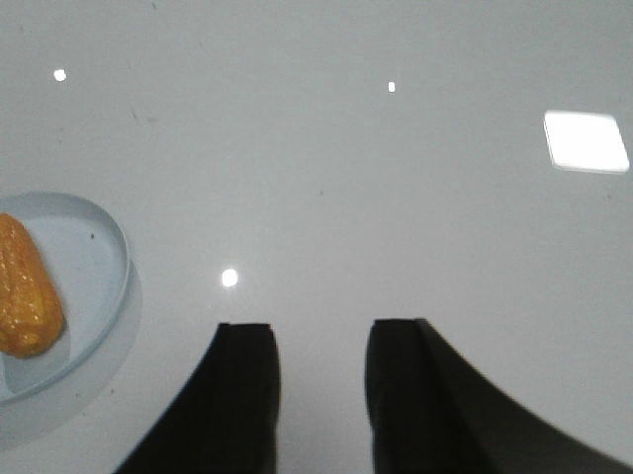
From the viewpoint of this photo, the spot at x=71, y=252 is 412 millimeters away.
From the viewpoint of this photo, the spot at x=624, y=36 is 600 millimeters away.
The 3D distance between the spot at x=621, y=447 and the spot at x=451, y=303 comes to 140 millimeters.
Measured from the camera, the spot at x=621, y=447 is 317 millimeters away.
The spot at x=317, y=357 and the spot at x=107, y=358 sit about 153 millimeters from each other.
The distance between the lens and the spot at x=317, y=357 is 355 millimeters.
The distance from the camera to the spot at x=176, y=323 comes out to 372 millimeters.
